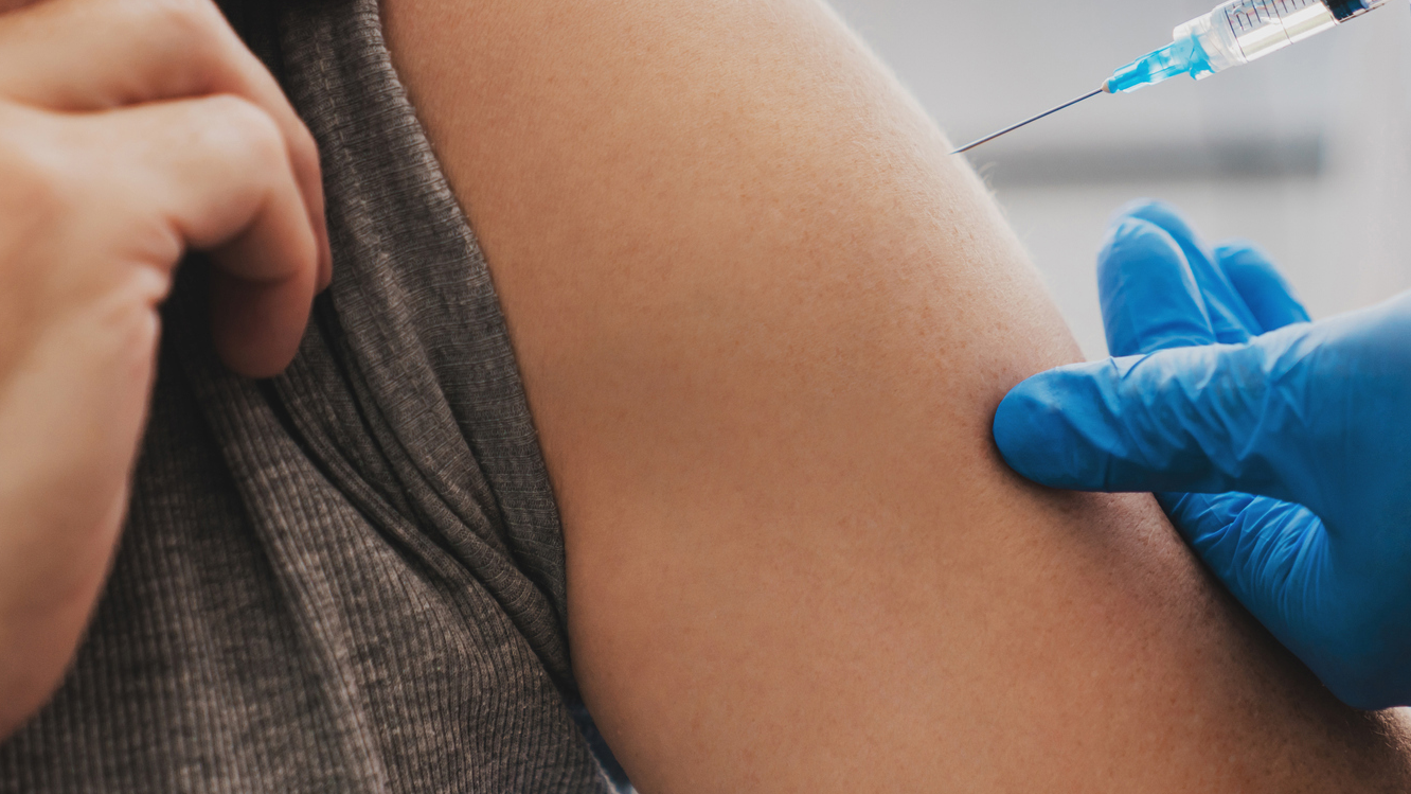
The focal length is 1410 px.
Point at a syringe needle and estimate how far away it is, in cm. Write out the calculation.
Position in the image: (1028, 120)
Endpoints: (953, 152), (1107, 88)
Size in the image = √((1107 − 953)² + (152 − 88)²) = 167 px
Actual size ≈ 2.9 cm
Distance = focal length × actual size / size in the image = 1410 × 2.9 / 167 = 24.5 cm
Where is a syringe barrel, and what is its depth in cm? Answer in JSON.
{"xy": [1276, 15], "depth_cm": 24.3}
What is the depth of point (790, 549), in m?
0.191
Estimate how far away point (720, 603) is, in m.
0.190
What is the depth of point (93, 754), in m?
0.168
